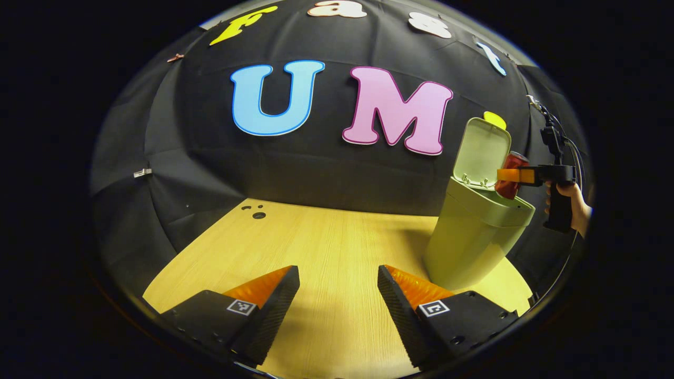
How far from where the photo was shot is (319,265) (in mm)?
414

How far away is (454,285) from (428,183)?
422mm

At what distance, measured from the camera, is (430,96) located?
40.5cm

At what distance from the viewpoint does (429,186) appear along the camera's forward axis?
0.575 meters

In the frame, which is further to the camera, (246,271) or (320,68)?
(320,68)

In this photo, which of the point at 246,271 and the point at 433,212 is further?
the point at 433,212

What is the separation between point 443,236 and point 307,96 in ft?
1.973

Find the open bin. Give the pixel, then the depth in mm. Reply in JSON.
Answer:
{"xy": [477, 231], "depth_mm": 220}

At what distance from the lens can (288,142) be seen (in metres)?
0.526

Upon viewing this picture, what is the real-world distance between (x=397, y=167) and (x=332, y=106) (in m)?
0.317

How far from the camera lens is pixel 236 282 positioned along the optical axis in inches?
11.96

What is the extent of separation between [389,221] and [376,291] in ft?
1.259

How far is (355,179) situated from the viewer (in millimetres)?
600

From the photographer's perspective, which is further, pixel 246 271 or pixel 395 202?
pixel 395 202

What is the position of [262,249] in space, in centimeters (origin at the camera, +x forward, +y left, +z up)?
(44.1, 22.1, -18.3)

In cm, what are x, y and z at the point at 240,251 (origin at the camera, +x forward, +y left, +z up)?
(41.3, 28.3, -18.9)

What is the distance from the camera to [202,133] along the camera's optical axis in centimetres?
47.9

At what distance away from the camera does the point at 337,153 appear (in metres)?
0.545
